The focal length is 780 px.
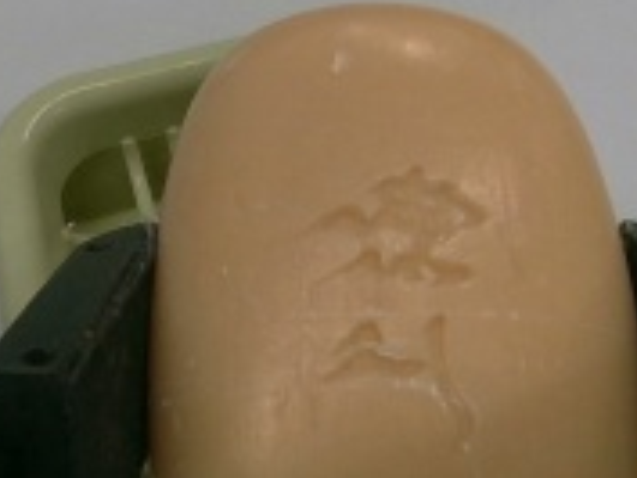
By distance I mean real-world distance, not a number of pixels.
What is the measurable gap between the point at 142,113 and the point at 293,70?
2.53 inches

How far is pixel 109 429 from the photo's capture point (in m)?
0.076

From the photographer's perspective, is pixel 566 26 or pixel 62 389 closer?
pixel 62 389

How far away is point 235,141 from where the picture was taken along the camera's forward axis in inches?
3.43

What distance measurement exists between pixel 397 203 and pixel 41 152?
0.082 m

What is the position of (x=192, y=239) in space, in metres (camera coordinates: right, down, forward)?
(-0.014, 0.000, 0.084)

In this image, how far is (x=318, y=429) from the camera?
2.85 inches

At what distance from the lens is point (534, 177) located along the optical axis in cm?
8.5

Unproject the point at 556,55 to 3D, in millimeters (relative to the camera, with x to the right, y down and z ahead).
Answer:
(58, -45, 190)

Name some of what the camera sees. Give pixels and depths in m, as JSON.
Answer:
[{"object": "peach soap", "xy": [404, 343], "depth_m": 0.075}]

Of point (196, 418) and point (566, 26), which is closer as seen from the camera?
point (196, 418)

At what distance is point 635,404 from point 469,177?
0.097 ft

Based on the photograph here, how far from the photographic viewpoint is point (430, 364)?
74mm

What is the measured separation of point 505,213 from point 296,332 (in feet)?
0.083

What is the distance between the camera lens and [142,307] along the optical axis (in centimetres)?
8.6

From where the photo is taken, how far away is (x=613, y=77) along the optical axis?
18.8 cm

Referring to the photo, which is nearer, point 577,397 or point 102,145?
point 577,397

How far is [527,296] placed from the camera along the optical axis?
7.9 centimetres
